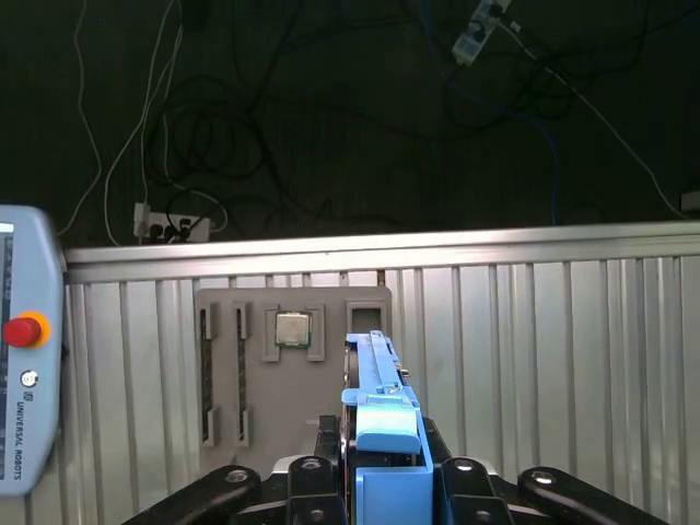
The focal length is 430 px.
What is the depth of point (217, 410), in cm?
45.0
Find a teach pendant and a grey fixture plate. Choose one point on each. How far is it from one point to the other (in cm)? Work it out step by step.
Teach pendant: at (21, 361), depth ≈ 43.1 cm
Grey fixture plate: at (223, 372), depth ≈ 45.4 cm
Difference across the image ≈ 19.9 cm
Depth difference = 45.4 - 43.1 = 2.3 cm
Total distance = √(difference across the image² + depth difference²) = √(19.9² + 2.3²) = 20.0 cm
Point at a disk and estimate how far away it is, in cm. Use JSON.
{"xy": [378, 384], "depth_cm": 16.1}
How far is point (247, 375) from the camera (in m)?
0.46
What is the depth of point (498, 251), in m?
0.46
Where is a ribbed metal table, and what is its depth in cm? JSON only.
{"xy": [548, 361], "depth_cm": 46.7}
